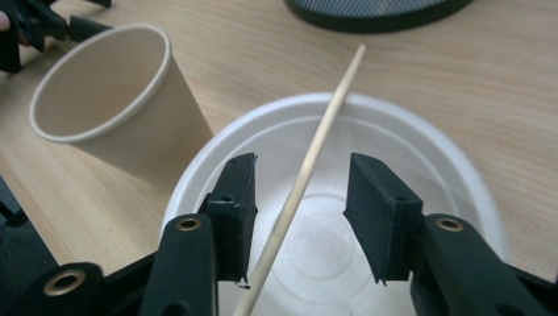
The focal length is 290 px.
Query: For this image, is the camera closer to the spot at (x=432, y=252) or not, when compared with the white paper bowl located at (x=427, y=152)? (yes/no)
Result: Yes
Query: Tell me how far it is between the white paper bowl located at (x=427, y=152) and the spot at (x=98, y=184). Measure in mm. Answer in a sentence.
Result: The distance of the white paper bowl located at (x=427, y=152) from the spot at (x=98, y=184) is about 222 mm.
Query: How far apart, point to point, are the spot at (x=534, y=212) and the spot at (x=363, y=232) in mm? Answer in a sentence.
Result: Measured in 3D, the distance from the spot at (x=534, y=212) to the spot at (x=363, y=232) is 111 mm.
